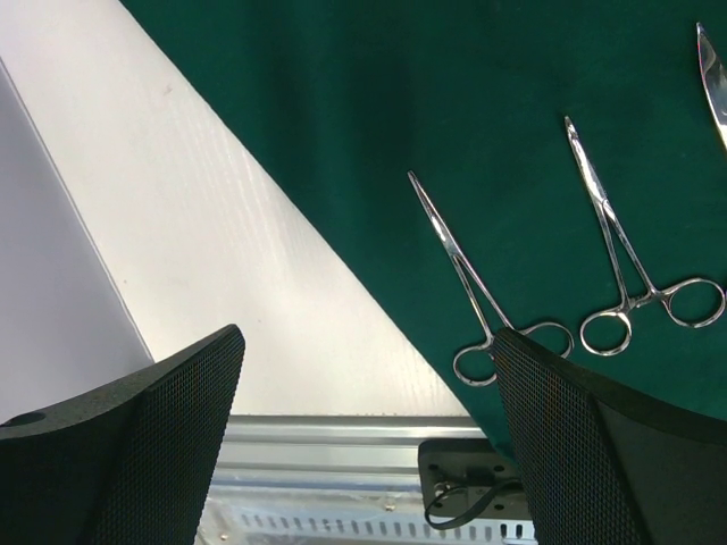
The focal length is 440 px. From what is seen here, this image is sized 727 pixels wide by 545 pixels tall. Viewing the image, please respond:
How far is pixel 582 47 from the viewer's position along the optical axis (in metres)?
0.16

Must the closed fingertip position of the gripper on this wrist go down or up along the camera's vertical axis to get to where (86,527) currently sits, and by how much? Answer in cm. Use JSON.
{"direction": "down", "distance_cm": 1.9}

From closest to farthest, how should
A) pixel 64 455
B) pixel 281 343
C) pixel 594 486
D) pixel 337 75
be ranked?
pixel 64 455 < pixel 594 486 < pixel 337 75 < pixel 281 343

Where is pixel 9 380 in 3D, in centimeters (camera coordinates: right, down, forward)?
(-19.4, 5.6, 23.5)

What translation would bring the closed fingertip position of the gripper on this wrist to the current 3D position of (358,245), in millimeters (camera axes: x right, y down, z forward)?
(-5, -35, 66)

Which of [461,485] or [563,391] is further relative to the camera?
[461,485]

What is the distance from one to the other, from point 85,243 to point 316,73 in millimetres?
161

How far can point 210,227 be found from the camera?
223 millimetres

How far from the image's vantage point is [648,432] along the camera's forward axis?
6.7cm

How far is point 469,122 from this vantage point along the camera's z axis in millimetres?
178

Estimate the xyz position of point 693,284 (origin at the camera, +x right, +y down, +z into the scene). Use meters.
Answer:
(0.147, 0.004, 0.200)

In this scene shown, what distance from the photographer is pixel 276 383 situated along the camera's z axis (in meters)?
0.28

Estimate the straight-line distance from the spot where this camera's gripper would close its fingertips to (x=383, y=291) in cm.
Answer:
7.9

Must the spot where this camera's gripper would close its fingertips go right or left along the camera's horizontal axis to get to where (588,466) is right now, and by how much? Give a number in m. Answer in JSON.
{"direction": "right", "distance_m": 0.043}

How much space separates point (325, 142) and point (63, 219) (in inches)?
6.00

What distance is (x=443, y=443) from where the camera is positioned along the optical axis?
0.28 meters

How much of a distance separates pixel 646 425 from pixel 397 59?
15.0 cm

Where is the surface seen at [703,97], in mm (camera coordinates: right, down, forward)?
(123, -66, 162)

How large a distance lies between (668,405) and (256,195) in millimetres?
180

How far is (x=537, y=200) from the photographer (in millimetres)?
191

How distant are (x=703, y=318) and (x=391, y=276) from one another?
150 mm

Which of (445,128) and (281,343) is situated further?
(281,343)

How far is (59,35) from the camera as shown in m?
0.18

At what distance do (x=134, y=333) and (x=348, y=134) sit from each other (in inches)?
7.41

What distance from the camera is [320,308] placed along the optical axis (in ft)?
0.79

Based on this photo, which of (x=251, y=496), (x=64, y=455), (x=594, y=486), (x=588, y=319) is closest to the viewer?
(x=64, y=455)

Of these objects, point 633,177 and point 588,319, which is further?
point 588,319
